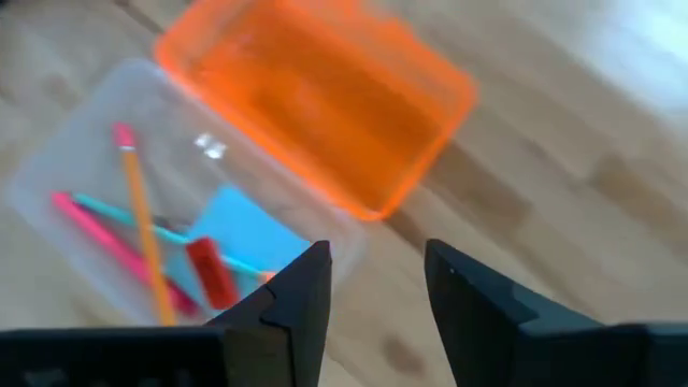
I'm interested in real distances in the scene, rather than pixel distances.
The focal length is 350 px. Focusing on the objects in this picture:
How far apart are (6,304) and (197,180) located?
0.520ft

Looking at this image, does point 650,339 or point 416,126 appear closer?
point 650,339

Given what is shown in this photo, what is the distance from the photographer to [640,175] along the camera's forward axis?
27.2 centimetres

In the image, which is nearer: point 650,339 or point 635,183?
point 650,339

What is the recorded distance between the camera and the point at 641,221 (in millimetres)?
264

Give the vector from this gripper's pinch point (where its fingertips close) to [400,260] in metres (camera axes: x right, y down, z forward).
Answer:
(0.026, 0.029, 0.148)

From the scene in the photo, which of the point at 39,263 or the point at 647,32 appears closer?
the point at 39,263

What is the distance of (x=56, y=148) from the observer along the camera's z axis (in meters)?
0.28

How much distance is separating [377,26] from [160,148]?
8.06 inches

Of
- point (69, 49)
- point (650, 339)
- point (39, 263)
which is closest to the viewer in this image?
point (650, 339)

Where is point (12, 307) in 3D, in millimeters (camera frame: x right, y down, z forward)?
(-243, 81, 249)

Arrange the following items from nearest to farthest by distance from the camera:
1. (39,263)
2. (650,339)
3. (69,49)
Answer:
(650,339), (39,263), (69,49)

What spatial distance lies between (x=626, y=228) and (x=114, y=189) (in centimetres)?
39.2

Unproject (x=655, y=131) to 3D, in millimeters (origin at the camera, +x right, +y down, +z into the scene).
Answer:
(245, -51, 280)

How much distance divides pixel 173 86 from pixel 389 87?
0.579ft

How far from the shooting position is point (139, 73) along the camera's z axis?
0.946 feet

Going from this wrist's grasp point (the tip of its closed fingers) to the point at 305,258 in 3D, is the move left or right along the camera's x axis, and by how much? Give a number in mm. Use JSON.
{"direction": "left", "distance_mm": 22}

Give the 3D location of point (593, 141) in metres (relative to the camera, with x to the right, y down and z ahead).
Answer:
(0.194, -0.043, 0.278)

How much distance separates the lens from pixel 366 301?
25.1 centimetres

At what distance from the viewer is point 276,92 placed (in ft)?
0.93

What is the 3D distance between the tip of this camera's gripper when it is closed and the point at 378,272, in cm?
15.1

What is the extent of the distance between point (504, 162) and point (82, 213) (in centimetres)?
32.2

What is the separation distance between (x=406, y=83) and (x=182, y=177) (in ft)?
0.63

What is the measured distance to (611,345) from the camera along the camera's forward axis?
0.134ft

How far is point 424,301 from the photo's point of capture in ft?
0.82

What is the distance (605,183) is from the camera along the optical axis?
0.887ft

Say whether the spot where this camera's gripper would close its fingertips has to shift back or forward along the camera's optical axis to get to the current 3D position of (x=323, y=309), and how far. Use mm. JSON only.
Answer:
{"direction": "back", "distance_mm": 24}
